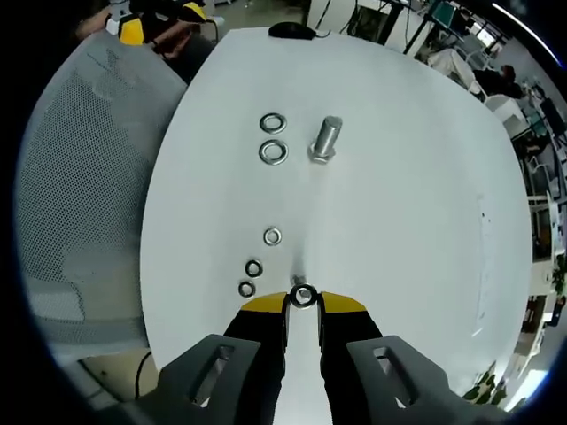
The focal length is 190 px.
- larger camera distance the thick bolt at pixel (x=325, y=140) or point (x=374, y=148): point (x=374, y=148)
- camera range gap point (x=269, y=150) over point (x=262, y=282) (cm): 3.5
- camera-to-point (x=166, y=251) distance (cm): 18.7
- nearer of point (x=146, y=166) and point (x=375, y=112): point (x=146, y=166)
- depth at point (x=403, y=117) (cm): 26.6
